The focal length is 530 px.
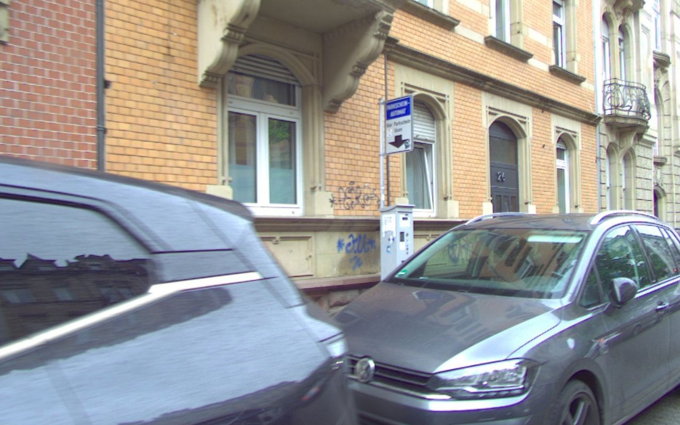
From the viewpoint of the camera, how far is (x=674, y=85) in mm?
19415

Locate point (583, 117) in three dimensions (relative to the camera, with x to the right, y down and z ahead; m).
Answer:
(5.92, -2.24, 13.78)

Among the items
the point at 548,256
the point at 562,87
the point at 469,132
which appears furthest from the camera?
the point at 562,87

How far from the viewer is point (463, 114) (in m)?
9.89

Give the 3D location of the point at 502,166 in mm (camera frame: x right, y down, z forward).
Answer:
(3276, -887, 11226)

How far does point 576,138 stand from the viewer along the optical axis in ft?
44.3

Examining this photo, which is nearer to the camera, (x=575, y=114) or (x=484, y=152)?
(x=484, y=152)

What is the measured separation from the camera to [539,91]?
1159cm

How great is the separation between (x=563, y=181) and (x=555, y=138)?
5.30 feet

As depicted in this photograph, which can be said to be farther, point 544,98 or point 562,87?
point 562,87

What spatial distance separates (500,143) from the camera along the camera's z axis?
1206 centimetres

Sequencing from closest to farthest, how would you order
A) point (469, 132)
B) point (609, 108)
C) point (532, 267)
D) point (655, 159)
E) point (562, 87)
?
point (532, 267), point (469, 132), point (562, 87), point (609, 108), point (655, 159)

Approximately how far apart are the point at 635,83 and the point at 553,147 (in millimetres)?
6118

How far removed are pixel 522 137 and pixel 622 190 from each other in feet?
18.3

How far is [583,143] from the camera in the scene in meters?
13.8

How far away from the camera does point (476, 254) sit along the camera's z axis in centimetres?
529

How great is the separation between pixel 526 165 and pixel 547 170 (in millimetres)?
805

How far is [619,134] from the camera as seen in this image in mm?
15345

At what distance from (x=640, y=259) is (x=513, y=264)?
1066mm

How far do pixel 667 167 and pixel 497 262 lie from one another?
16.7 meters

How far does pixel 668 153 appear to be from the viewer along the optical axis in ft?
62.9

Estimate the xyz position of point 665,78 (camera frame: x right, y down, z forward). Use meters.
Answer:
(10.88, -4.32, 19.21)

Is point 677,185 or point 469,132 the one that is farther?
point 677,185
